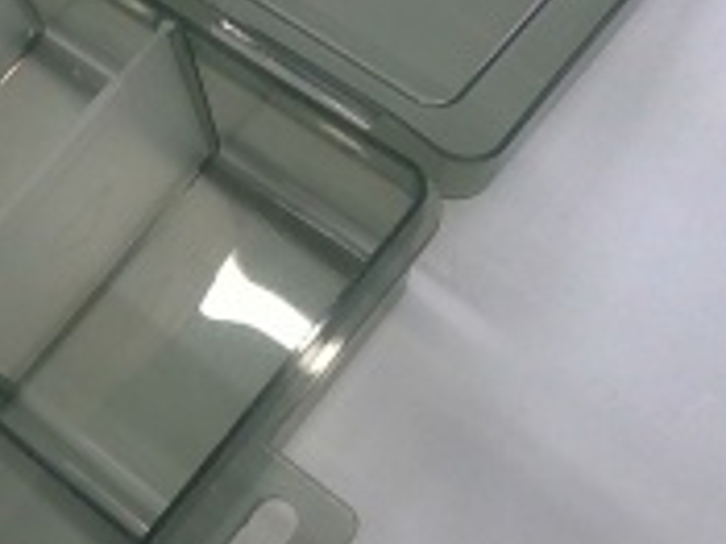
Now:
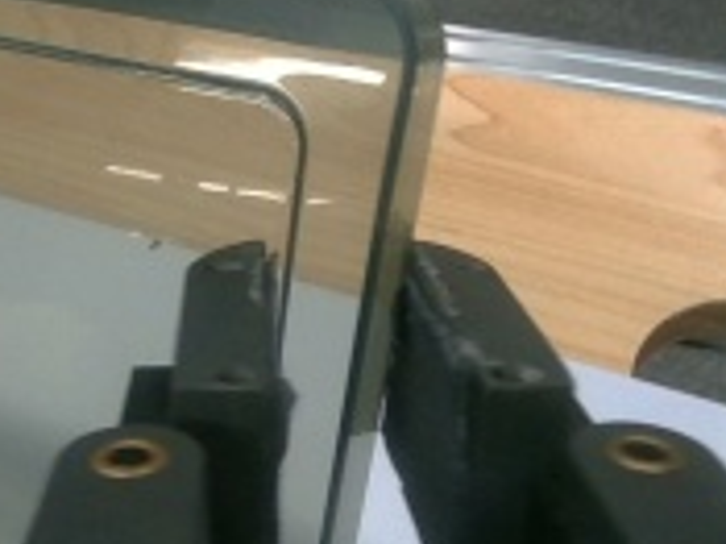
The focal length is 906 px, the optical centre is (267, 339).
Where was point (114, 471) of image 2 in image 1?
out of view
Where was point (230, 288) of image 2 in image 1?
out of view
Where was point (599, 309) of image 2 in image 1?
out of view
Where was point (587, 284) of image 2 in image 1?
out of view
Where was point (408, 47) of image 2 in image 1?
out of view
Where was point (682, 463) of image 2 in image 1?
on the gripper
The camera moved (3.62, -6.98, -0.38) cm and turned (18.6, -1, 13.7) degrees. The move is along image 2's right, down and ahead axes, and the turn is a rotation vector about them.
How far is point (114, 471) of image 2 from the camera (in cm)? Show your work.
In image 1: out of view, so can't triangulate
Estimated depth ≈ 7.0 cm
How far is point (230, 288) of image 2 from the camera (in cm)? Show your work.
In image 1: out of view, so can't triangulate
Estimated depth ≈ 9.5 cm
